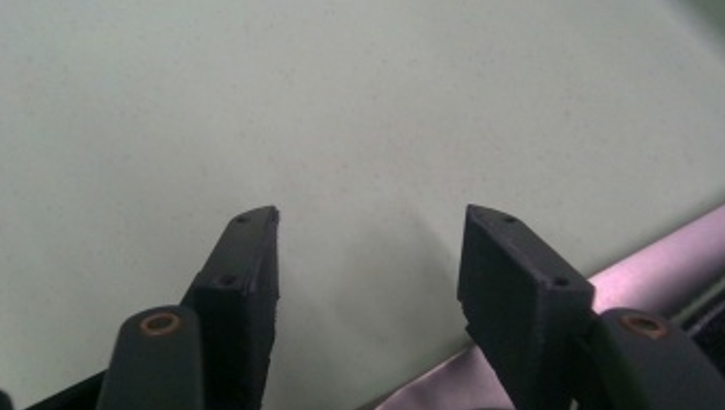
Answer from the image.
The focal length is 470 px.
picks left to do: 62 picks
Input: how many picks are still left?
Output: there are 62 picks left to do.
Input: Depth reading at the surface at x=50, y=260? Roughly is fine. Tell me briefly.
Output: The camera is separated from the surface at x=50, y=260 by 132 mm.
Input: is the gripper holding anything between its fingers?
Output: no, the gap is empty
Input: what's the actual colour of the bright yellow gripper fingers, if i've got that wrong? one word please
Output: black
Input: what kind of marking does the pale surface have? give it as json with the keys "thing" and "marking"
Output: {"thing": "pale surface", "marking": "small faint specks"}
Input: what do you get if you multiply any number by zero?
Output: always zero
